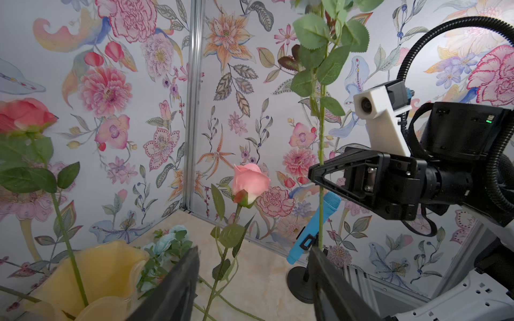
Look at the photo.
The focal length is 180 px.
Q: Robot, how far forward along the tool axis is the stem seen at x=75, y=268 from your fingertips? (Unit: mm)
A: roughly 137mm
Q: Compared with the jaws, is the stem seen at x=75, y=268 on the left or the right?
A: left
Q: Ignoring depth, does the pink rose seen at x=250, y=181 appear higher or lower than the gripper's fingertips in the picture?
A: higher
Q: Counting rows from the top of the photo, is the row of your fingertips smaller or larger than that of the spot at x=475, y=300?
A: smaller
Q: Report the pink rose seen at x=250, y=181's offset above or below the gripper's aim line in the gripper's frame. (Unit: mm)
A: 53mm down
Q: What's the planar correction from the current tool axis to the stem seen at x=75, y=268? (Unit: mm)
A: 315mm left / 220mm down
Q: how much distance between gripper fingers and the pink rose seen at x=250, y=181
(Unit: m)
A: roughly 0.156m
